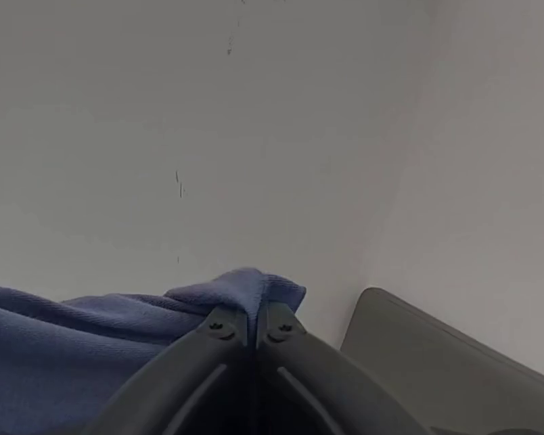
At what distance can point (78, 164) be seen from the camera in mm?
915

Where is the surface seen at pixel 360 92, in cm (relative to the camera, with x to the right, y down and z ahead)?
(28.6, -38.7, 115.1)

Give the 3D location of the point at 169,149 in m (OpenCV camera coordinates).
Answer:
(-0.273, -0.176, 0.988)

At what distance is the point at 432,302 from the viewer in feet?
3.370

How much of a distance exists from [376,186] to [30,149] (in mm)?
1034

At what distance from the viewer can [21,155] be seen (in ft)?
2.814

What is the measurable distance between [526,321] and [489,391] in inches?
7.11

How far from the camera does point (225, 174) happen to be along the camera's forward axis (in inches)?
41.40

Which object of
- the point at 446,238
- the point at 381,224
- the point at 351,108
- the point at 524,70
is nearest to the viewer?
the point at 524,70

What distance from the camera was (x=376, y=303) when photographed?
115.1cm

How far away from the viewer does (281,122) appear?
3.540 feet

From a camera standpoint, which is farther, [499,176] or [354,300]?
[354,300]

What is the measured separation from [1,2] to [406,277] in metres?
1.422

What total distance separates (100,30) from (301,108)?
0.613 meters

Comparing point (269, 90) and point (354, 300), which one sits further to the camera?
point (354, 300)

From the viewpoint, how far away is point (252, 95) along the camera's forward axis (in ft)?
3.401

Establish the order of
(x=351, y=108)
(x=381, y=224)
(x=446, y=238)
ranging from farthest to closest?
1. (x=381, y=224)
2. (x=351, y=108)
3. (x=446, y=238)

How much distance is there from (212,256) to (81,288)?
0.380 m

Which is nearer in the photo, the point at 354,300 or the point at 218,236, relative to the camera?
the point at 218,236

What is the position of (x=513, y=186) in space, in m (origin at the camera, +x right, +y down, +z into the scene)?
(0.610, -0.054, 0.854)

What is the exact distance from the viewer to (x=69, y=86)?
0.868 metres

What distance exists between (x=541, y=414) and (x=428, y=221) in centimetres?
65.9

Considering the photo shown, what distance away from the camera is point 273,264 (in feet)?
3.765
